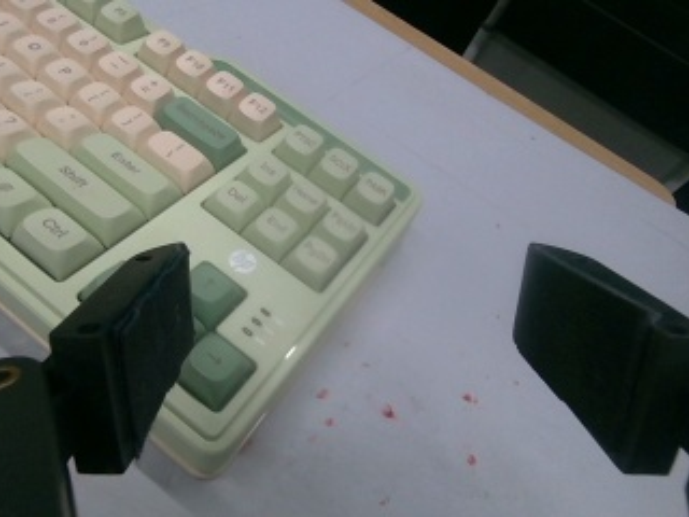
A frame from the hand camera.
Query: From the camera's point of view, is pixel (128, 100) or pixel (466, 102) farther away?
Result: pixel (466, 102)
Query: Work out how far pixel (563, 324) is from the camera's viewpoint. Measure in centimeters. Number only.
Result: 8.8
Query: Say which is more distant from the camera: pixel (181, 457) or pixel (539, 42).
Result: pixel (539, 42)
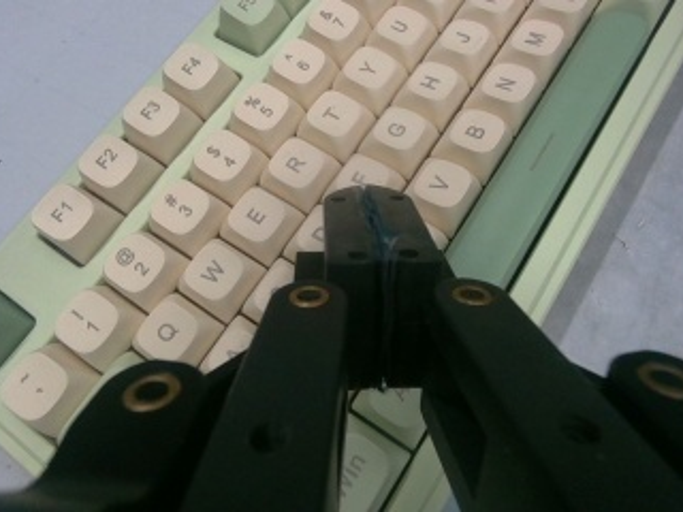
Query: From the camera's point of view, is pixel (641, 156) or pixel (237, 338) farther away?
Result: pixel (641, 156)
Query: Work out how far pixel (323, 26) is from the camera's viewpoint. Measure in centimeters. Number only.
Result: 14.3
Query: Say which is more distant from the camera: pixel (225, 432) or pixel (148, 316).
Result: pixel (148, 316)
